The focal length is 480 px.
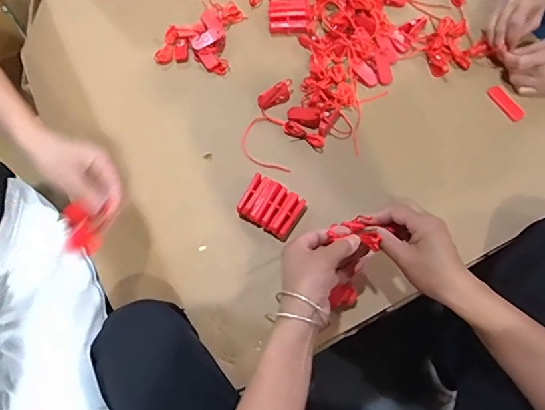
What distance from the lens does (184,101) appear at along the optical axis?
2.336 feet

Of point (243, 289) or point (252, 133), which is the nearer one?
point (243, 289)

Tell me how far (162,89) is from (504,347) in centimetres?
56.1

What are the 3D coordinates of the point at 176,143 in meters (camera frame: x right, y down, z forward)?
(-0.138, -0.088, 0.685)

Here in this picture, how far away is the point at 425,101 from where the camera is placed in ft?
2.282

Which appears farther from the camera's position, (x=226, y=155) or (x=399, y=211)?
(x=226, y=155)

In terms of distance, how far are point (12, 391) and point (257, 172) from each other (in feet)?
1.295

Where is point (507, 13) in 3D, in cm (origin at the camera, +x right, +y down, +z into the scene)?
(32.7, -26.6, 66.5)

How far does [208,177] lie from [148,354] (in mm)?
255

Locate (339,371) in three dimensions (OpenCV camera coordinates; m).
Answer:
(0.133, 0.330, 0.952)

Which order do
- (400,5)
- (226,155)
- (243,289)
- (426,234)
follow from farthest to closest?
1. (400,5)
2. (226,155)
3. (243,289)
4. (426,234)

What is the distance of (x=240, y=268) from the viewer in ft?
2.031

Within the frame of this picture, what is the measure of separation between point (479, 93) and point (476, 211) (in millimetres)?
182

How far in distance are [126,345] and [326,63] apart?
0.473 m

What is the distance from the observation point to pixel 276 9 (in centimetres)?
73.9

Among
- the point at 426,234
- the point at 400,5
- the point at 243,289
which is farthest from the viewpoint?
the point at 400,5

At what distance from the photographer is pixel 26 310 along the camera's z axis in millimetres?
605

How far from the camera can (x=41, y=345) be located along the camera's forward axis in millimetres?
579

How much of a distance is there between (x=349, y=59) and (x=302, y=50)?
0.248ft

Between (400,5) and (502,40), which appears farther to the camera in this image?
(400,5)

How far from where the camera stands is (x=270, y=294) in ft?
2.017

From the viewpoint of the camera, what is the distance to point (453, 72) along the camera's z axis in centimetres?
70.7

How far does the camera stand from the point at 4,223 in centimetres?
67.8
